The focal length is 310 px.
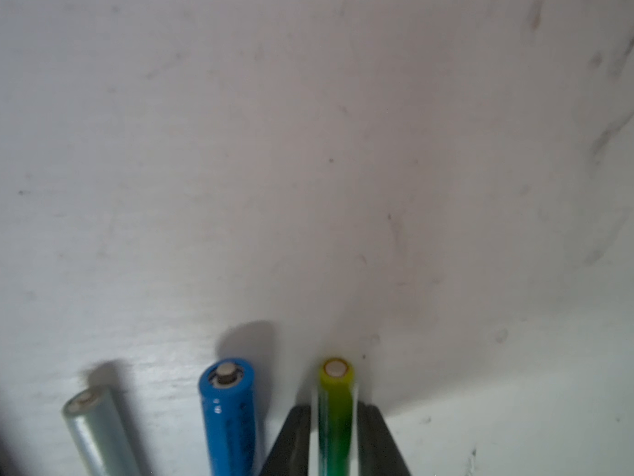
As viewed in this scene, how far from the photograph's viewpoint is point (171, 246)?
76 millimetres

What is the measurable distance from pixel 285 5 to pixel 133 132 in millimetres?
41

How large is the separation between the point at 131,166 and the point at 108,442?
6.9 cm

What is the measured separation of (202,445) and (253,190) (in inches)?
2.94

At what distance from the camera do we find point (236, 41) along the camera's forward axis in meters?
0.066

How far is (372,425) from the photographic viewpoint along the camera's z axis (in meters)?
0.081

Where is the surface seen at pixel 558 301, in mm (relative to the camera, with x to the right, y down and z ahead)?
(73, 18, 89)

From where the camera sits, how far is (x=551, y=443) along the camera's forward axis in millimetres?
105

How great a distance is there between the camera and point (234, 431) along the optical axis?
0.258ft

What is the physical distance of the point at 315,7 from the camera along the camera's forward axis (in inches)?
2.56

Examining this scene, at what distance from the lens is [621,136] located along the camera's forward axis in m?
0.077

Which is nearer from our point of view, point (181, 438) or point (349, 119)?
point (349, 119)

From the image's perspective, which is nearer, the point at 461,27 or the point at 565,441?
the point at 461,27

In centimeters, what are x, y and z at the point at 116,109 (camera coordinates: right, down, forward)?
(-4.2, -2.5, 6.7)

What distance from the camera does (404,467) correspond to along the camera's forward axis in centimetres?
6.7

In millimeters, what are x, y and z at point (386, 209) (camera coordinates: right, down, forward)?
(18, -7, 78)

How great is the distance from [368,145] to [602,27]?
0.060 m

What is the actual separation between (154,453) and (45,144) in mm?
83

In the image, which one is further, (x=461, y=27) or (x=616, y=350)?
(x=616, y=350)

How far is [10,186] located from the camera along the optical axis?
70mm

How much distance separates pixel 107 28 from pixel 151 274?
0.161 feet
